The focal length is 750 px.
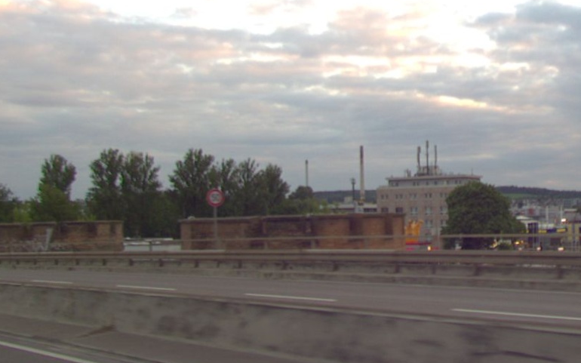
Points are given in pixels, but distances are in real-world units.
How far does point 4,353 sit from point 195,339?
2.80m

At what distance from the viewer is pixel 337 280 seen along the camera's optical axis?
68.3 ft

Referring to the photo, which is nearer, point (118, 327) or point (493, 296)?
point (118, 327)

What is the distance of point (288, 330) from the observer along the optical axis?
8364 mm

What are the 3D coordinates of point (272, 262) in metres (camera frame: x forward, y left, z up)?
(23.93, 0.49, -2.48)

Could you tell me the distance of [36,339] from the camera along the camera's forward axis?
11.8 metres

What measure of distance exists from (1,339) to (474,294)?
891cm

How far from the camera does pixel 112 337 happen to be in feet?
36.3

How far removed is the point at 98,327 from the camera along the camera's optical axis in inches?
465

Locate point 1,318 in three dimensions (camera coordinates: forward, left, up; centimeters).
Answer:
(1475, 517, -245)

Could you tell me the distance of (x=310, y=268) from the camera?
22750 millimetres

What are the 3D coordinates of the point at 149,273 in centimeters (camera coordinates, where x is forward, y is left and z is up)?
(2907, 510, -335)

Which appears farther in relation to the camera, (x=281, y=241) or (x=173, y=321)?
(x=281, y=241)

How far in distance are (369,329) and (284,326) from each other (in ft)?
4.43

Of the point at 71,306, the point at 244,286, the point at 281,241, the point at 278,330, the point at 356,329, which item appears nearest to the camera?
the point at 356,329

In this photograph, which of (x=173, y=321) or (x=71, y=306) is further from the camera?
(x=71, y=306)

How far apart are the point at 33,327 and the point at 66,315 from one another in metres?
0.66

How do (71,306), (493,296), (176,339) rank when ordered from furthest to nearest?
(493,296), (71,306), (176,339)

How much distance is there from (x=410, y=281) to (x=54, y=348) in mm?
9895

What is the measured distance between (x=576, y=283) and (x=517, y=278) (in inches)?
68.9

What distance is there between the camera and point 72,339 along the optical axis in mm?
11299

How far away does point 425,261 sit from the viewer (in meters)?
18.9

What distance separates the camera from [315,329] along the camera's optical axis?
802 cm
